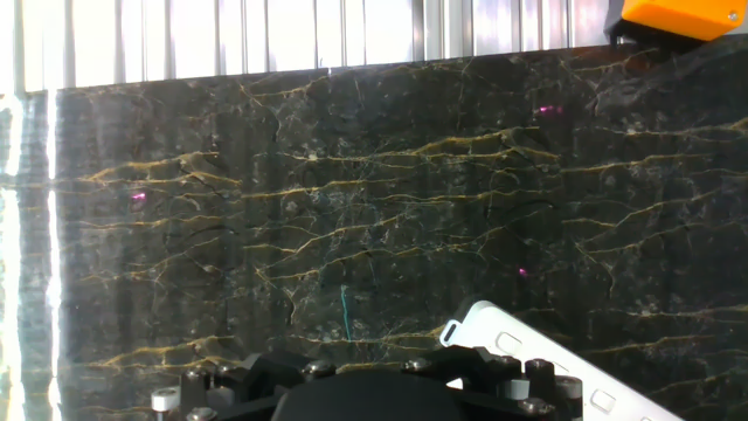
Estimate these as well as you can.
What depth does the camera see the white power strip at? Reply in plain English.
Measured from the camera, the white power strip is 15.5 inches away.
